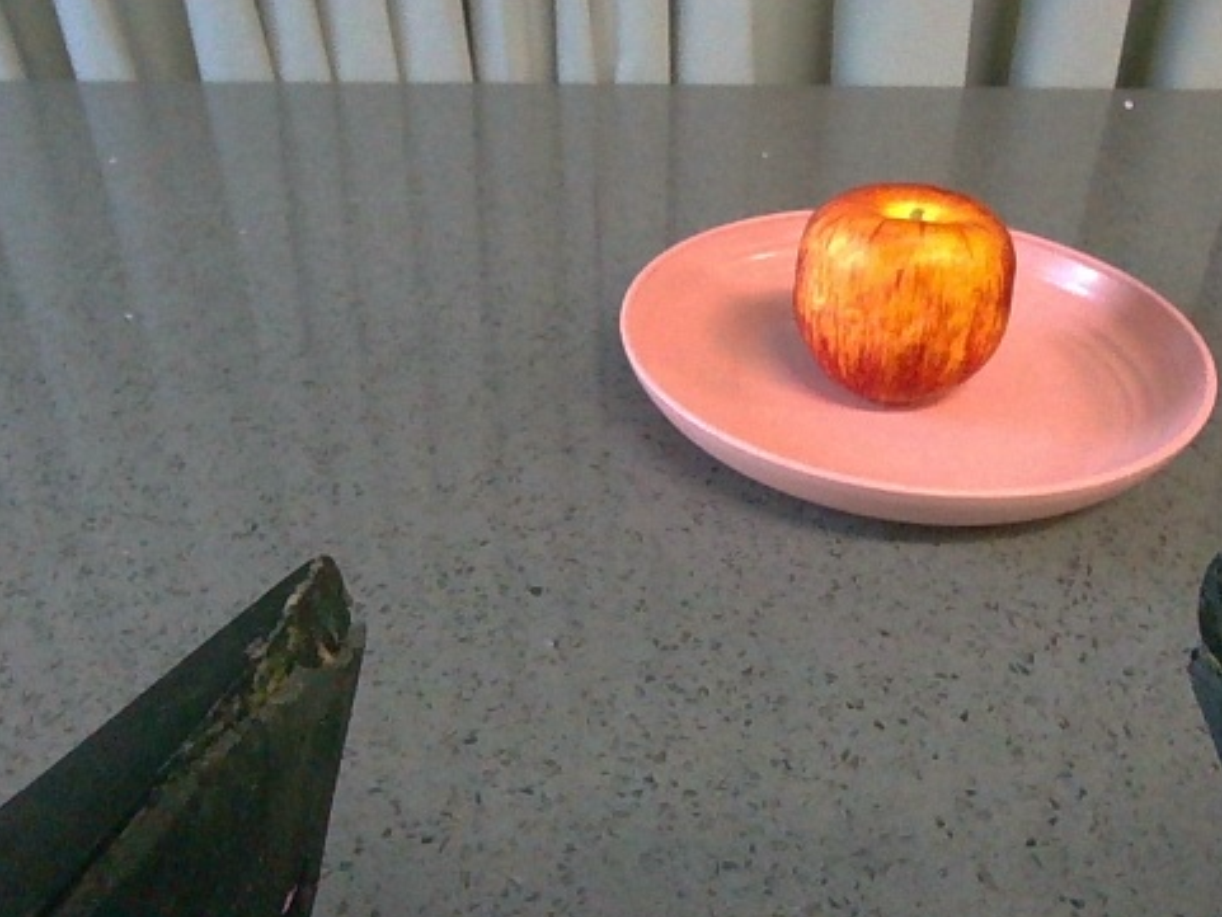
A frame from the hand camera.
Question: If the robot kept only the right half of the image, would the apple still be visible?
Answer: yes

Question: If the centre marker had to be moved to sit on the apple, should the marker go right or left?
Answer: right

